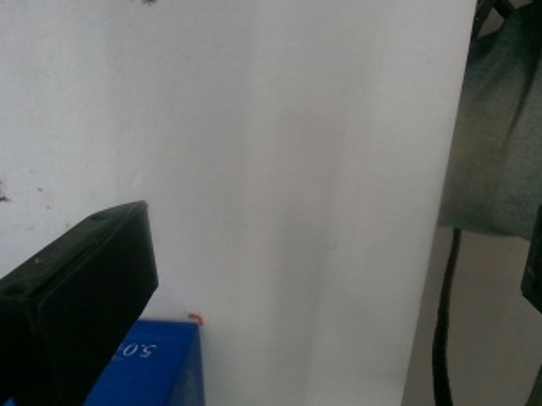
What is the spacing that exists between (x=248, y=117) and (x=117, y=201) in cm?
9.2

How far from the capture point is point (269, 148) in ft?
0.692

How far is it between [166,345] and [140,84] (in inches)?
5.94

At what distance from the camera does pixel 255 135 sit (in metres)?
0.209

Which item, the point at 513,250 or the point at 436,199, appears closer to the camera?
the point at 436,199

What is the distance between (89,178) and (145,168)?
34 millimetres

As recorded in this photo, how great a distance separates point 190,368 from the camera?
0.235 meters

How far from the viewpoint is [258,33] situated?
192mm

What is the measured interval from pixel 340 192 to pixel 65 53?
0.536 feet

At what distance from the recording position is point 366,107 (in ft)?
0.653

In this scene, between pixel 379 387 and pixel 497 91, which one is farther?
pixel 497 91

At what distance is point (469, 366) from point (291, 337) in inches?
38.96

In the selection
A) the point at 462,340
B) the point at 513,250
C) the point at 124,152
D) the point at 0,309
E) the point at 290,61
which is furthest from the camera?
the point at 462,340

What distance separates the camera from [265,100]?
0.202 meters

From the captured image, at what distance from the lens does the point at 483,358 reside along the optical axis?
98.8 cm

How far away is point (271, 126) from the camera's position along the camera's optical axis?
0.207 metres

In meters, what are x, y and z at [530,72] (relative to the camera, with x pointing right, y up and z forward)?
(0.221, 0.112, 0.304)

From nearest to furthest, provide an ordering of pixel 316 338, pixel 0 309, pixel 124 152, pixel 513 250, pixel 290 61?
pixel 0 309 → pixel 290 61 → pixel 124 152 → pixel 316 338 → pixel 513 250

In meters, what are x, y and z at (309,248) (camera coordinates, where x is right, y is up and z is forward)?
(0.024, -0.027, 0.229)

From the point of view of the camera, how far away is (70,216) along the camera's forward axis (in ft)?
0.769

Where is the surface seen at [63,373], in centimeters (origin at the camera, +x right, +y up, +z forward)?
(-3.4, -2.8, 6.4)

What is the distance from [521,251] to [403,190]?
0.859 m
